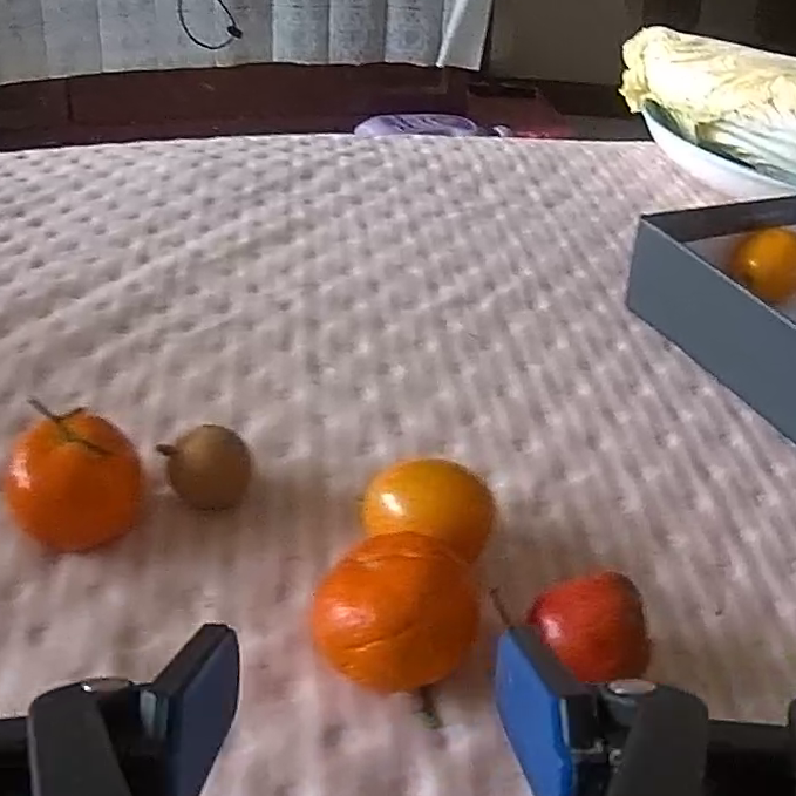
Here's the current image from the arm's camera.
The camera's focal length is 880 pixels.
The estimated distance from the red fruit near x=589, y=626 to the yellow-orange fruit near x=429, y=505 is 5 cm.
The orange near x=395, y=611 lies at roughly 19 cm from the camera.
The segment joining the brown fruit near x=208, y=467 and the orange near x=395, y=611 has a length of 8 cm.
